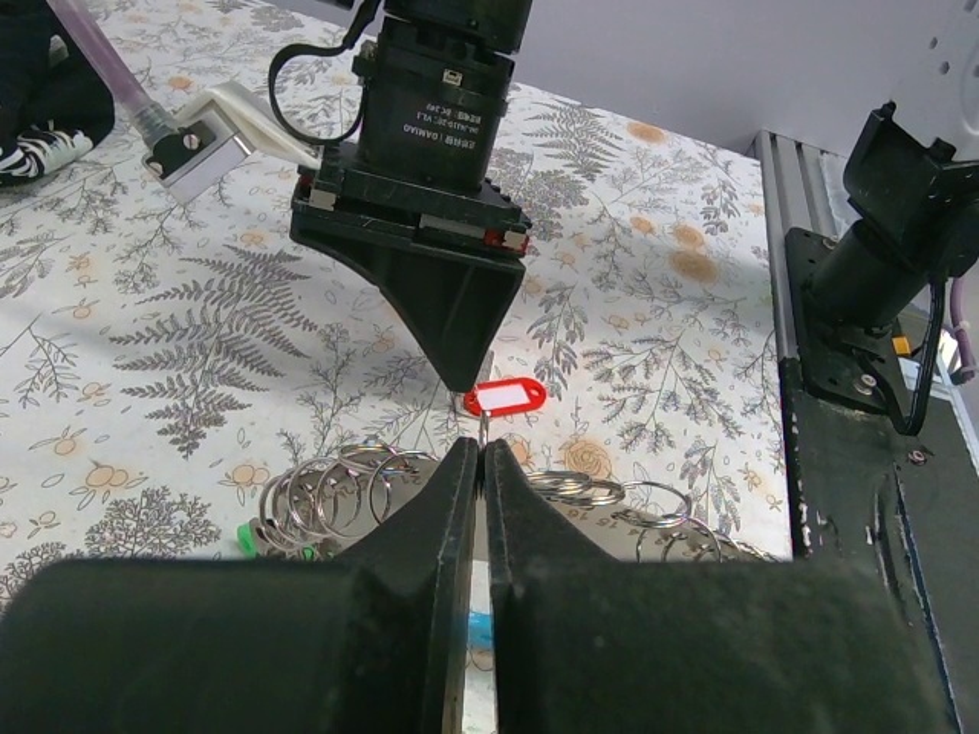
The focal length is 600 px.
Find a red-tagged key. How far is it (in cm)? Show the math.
Position in the image: (514, 396)
Endpoints: (464, 404), (545, 391)
Size in the image = sqrt((545 - 464)^2 + (404 - 391)^2) = 82 px
Real size: about 4.8 cm
Distance = focal length * real size / size in the image = 600 * 4.8 / 82 = 35.1 cm
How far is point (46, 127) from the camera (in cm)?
38.7
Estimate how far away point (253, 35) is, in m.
0.578
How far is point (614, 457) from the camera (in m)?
0.322
